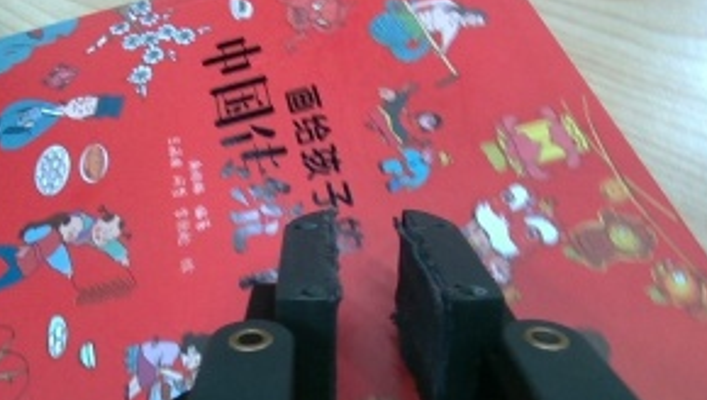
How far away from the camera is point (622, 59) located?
163 mm

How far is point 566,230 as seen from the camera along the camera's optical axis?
0.121m

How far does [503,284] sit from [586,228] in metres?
0.024

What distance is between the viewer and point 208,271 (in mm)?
122

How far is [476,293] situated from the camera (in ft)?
0.240

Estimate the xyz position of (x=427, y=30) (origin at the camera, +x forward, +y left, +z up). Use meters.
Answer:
(0.160, -0.022, 0.050)

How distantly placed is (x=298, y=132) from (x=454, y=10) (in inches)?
2.49

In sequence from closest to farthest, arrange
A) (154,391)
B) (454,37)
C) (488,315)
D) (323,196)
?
1. (488,315)
2. (154,391)
3. (323,196)
4. (454,37)

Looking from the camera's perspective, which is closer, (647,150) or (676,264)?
(676,264)

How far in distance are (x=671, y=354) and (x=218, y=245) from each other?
0.324 feet

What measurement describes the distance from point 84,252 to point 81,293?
11 mm

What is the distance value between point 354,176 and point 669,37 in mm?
109

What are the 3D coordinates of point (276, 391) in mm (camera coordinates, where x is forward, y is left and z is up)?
(55, 8, -21)

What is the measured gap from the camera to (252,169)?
137 mm

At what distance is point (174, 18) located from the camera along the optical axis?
0.174 meters

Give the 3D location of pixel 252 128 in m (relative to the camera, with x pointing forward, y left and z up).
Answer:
(0.145, 0.028, 0.020)

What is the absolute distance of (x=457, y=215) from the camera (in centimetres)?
12.6

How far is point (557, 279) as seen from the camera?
11.5cm

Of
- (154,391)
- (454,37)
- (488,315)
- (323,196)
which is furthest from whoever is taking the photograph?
(454,37)

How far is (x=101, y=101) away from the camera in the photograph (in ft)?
0.511

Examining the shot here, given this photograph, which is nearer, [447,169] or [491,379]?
[491,379]

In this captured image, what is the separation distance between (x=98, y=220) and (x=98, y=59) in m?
0.062
